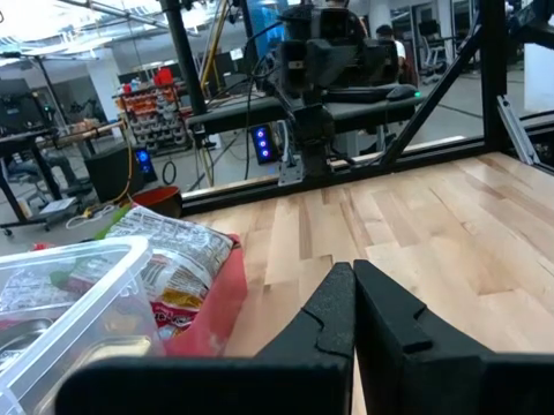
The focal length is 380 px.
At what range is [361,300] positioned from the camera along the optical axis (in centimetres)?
8.4

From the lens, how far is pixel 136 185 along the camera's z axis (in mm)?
4955

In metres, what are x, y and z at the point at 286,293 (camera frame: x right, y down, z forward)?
(0.012, 0.099, 0.430)

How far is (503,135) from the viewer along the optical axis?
69.0cm

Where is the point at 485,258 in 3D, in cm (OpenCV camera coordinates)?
(23.1, 5.7, 39.1)

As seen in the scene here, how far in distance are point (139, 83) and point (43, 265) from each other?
16.826ft

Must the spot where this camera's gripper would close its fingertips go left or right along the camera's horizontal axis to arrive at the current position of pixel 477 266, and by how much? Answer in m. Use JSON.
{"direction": "right", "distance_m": 0.195}

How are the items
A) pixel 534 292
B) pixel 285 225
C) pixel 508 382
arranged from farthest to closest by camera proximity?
pixel 285 225
pixel 534 292
pixel 508 382

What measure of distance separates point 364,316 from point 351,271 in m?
0.015

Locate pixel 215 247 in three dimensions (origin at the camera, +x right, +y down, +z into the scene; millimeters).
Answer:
(-59, 39, 375)

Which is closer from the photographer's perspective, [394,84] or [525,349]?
[525,349]

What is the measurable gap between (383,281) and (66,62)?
18.616 ft

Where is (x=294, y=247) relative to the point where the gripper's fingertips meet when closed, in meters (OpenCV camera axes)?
(0.006, 0.037, 0.430)

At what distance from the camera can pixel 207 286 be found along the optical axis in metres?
0.351

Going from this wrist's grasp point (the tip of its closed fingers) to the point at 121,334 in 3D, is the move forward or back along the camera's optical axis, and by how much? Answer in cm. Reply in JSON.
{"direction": "forward", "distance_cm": 12.2}

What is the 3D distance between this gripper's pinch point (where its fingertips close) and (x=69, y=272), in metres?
0.244

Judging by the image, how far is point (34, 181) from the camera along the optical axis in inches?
195.08

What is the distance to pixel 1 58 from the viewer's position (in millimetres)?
4735

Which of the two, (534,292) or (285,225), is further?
(285,225)

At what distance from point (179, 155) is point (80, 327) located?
5.438 meters

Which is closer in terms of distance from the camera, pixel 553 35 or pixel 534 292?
pixel 534 292

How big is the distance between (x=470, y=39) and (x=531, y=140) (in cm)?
23.5

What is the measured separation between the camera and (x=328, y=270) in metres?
0.456

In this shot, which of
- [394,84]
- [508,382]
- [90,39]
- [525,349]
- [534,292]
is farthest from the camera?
[90,39]

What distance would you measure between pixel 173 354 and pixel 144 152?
514.1 centimetres

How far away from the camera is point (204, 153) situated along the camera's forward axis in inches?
55.55

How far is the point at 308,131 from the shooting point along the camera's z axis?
0.706 m
